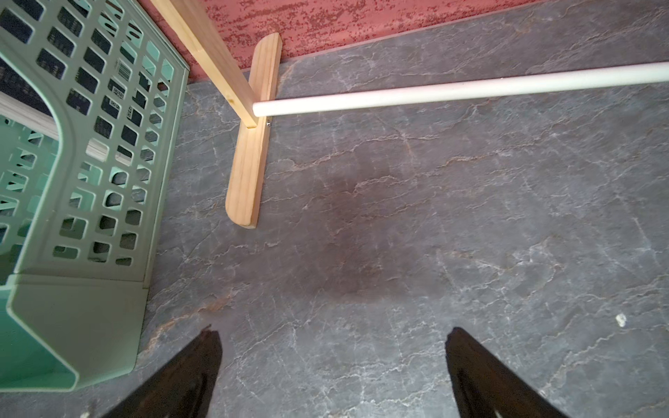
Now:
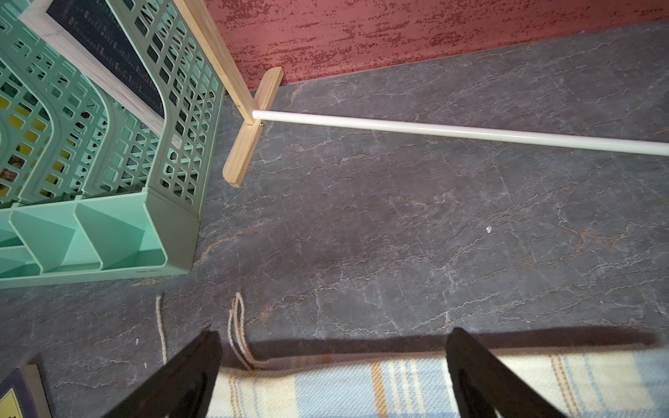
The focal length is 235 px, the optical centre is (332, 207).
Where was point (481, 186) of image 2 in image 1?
[597, 235]
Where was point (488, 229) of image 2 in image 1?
[620, 319]
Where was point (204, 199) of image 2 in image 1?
[155, 249]
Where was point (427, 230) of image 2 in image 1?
[506, 317]
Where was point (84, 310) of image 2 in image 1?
out of view
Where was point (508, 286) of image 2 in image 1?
out of view
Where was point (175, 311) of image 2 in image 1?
out of view
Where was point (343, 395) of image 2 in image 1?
out of view
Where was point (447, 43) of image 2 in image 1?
out of view
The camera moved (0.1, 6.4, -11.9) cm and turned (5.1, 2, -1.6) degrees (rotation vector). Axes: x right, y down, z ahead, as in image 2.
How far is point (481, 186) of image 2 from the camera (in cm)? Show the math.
Match in image 1: (597, 235)
Lens distortion: small
Corrected for the turn = (597, 235) rotated by (-5.1, -2, 1.6) degrees = (582, 262)
Parallax in x = 582 - 481 = 101 px
Pixels from centre = 582 - 332 = 250 px
Depth = (focal length · move right - pixels from centre · move ahead) / parallax = (235 · 0.1 - 250 · (-11.9)) / 101 = (23.5 - (-2975)) / 101 = 2998.5 / 101 = 29.7 cm
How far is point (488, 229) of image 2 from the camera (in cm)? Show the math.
Match in image 1: (620, 319)
Lens distortion: small
Corrected for the turn = (620, 319) rotated by (-5.1, -2, 1.6) degrees = (610, 349)
Parallax in x = 610 - 488 = 122 px
Pixels from centre = 610 - 332 = 278 px
Depth = (focal length · move right - pixels from centre · move ahead) / parallax = (235 · 0.1 - 278 · (-11.9)) / 122 = (23.5 - (-3308.2)) / 122 = 3331.7 / 122 = 27.3 cm
